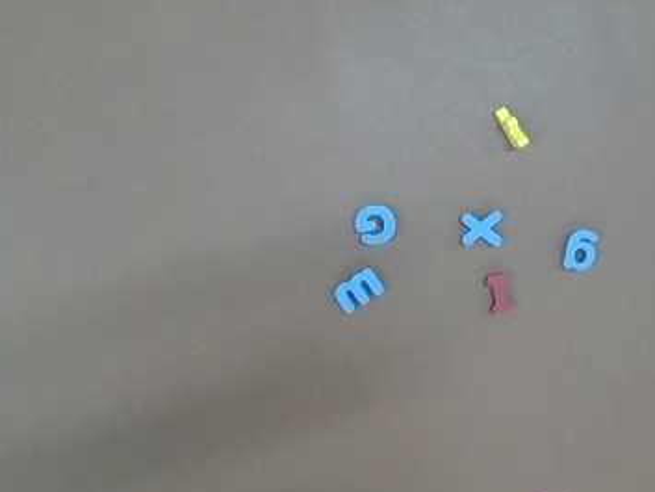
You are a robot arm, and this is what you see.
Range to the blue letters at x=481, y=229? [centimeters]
56.2cm.
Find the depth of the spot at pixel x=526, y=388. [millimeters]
579mm.
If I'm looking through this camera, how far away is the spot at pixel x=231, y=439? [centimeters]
59.7cm.
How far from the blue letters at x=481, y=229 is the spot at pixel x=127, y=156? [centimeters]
28.4cm.
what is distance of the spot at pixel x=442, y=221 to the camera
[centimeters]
56.7cm.
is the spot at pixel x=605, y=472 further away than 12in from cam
Yes.
